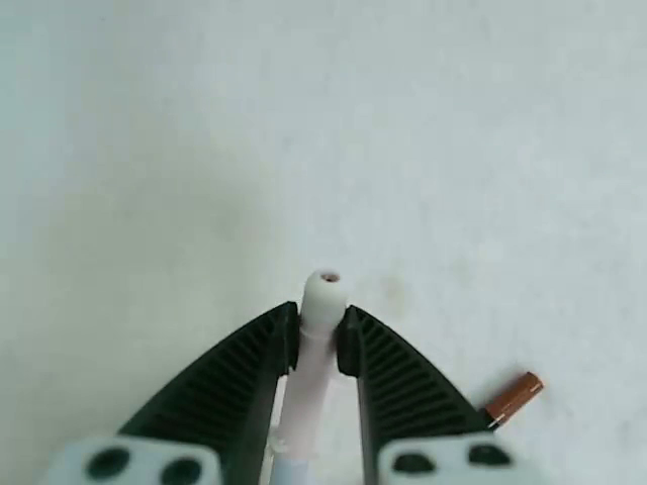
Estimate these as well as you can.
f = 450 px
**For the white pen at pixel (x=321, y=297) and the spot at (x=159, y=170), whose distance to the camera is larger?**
spot at (x=159, y=170)

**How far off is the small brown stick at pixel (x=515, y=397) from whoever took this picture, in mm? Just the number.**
194

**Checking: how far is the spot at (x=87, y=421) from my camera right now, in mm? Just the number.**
215

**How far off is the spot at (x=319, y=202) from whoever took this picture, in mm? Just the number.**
205

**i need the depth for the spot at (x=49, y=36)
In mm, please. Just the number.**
214

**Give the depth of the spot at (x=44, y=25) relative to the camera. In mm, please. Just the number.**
214

